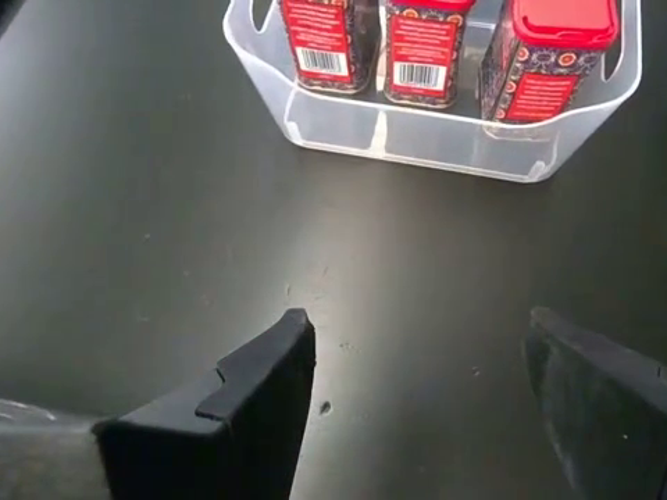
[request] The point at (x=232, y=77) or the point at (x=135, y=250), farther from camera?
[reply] the point at (x=232, y=77)
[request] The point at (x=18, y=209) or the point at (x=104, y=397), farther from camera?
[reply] the point at (x=18, y=209)
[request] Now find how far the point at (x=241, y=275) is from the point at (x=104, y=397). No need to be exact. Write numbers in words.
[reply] ninety-four millimetres
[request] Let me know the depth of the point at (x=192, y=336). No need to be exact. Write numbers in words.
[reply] two hundred fifty-three millimetres
